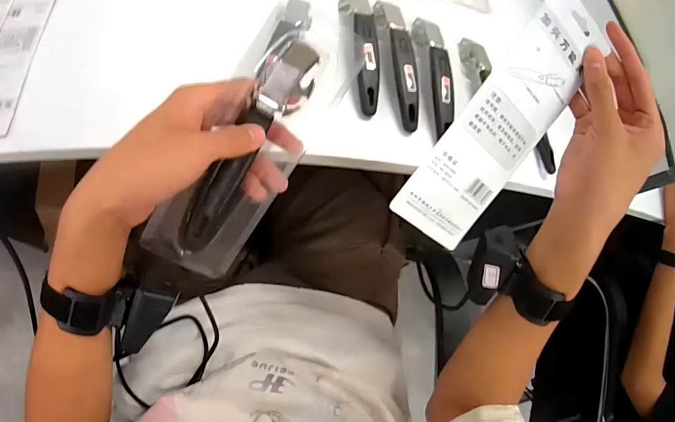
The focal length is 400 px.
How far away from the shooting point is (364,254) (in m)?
0.51

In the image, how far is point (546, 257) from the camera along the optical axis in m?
0.29

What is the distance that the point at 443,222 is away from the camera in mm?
290

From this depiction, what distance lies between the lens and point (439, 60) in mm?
408

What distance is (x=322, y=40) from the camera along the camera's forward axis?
0.40 metres

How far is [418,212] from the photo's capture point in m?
0.28

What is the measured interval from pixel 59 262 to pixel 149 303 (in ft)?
0.24

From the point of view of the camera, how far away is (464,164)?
0.889 ft

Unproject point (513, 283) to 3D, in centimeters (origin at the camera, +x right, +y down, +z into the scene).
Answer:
(15.1, 5.5, 31.1)

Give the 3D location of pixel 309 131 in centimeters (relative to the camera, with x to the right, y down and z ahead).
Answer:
(-2.4, -7.5, 37.4)

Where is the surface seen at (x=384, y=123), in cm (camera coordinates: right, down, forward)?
(4.9, -8.7, 39.5)

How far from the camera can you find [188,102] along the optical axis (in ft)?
0.78

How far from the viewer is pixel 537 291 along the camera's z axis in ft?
0.96
